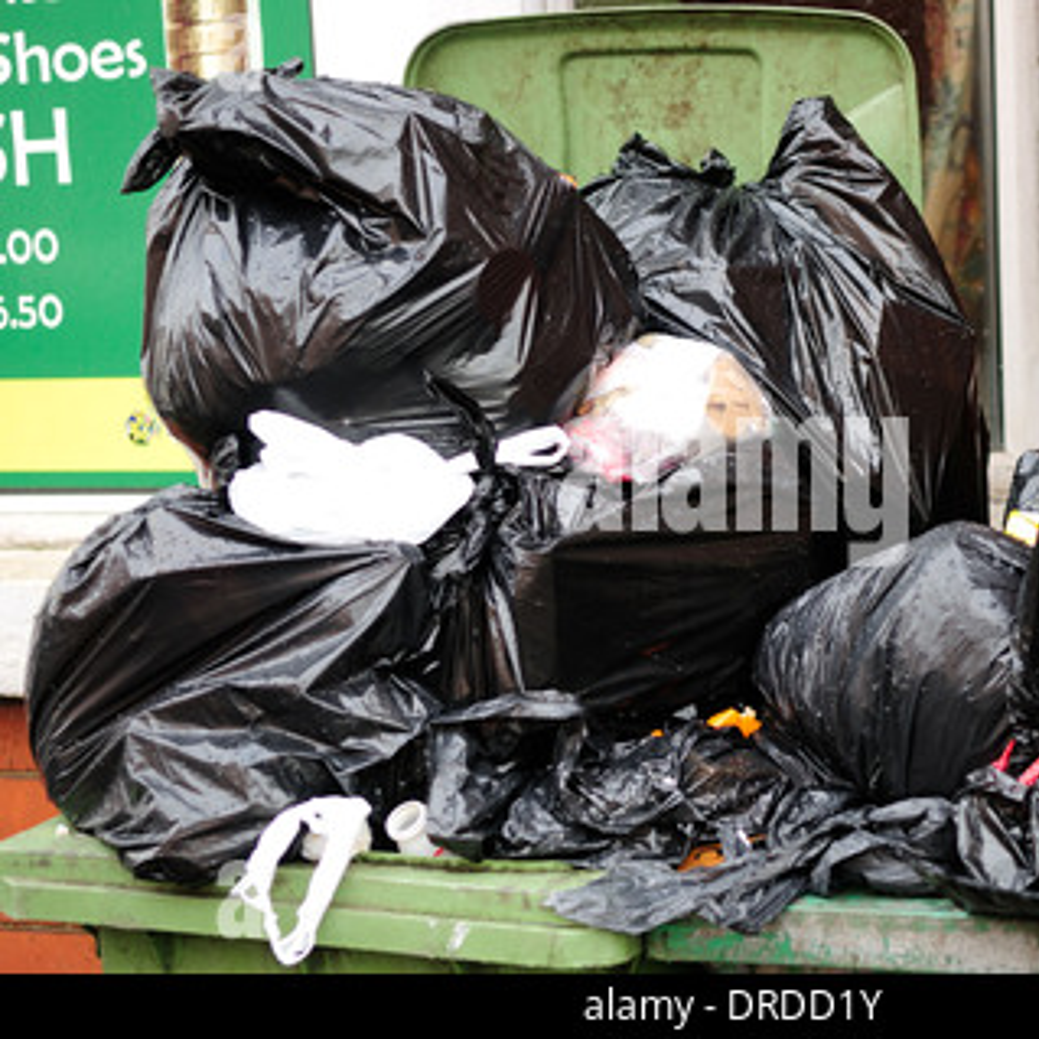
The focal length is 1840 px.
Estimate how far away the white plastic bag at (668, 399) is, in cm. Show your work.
Opposite edges: (569, 458), (750, 375)
Real size ≈ 26.7 cm
Size in the image = √((750 − 569)² + (458 − 375)²) = 199 px
Depth = focal length × real size / size in the image = 1840 × 26.7 / 199 = 246.9 cm
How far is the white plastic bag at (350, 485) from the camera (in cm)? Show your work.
Opposite edges: (237, 471), (459, 511)
Real size ≈ 28.9 cm
Size in the image = √((459 − 237)² + (511 − 471)²) = 226 px
Depth = focal length × real size / size in the image = 1840 × 28.9 / 226 = 235.3 cm
